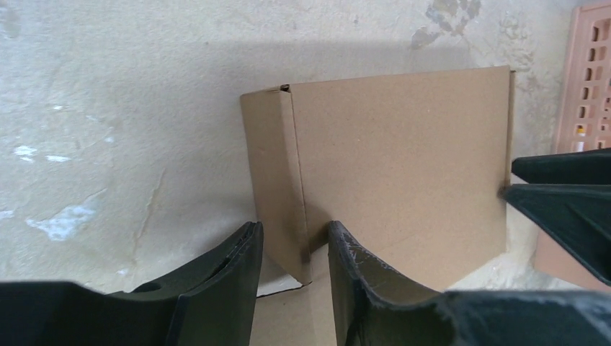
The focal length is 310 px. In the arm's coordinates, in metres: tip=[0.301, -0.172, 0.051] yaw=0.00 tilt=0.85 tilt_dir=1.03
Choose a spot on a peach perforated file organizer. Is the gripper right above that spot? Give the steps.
Peach perforated file organizer: at (584, 126)
Where the gripper would land: (293, 228)
Offset right in the picture ≈ 0.384 m
Offset up in the picture ≈ 0.057 m
Picture right, in the arm's axes = (cos(yaw), sin(yaw)) = (cos(0.00), sin(0.00)) = (1.000, 0.000)
Picture up, in the arm's axes = (-sin(yaw), cos(yaw)) = (0.000, 1.000)
Move = offset right × picture right + offset up × picture up = 0.384 × (1.000, 0.000) + 0.057 × (0.000, 1.000) = (0.384, 0.057) m
New position = tip + move = (0.301, -0.172) + (0.384, 0.057) = (0.685, -0.115) m
Length of the move = √(0.384² + 0.057²) = 0.388 m
Lined up (within 0.02 m)? 0.388 ≥ 0.02, so no
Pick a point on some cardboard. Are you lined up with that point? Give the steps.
Cardboard: at (378, 151)
Where the gripper would land: (293, 228)
Offset right in the picture ≈ 0.043 m
Offset up in the picture ≈ 0.037 m
Picture right, in the arm's axes = (cos(yaw), sin(yaw)) = (cos(0.00), sin(0.00)) = (1.000, 0.000)
Picture up, in the arm's axes = (-sin(yaw), cos(yaw)) = (0.000, 1.000)
Move = offset right × picture right + offset up × picture up = 0.043 × (1.000, 0.000) + 0.037 × (0.000, 1.000) = (0.043, 0.037) m
New position = tip + move = (0.301, -0.172) + (0.043, 0.037) = (0.344, -0.135) m
Length of the move = √(0.043² + 0.037²) = 0.057 m
Lined up (within 0.02 m)? 0.057 ≥ 0.02, so no
